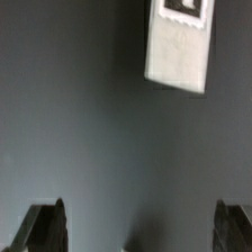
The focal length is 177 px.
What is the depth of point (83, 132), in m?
0.134
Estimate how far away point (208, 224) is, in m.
0.135
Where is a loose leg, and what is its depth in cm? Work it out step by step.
Position in the image: (180, 47)
Edge pixels: (146, 40), (208, 47)
Size in the image = √((208 - 146)² + (47 - 40)²) = 62 px
True size ≈ 3.4 cm
Depth = focal length · true size / size in the image = 177 · 3.4 / 62 = 9.7 cm
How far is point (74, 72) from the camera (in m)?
0.131
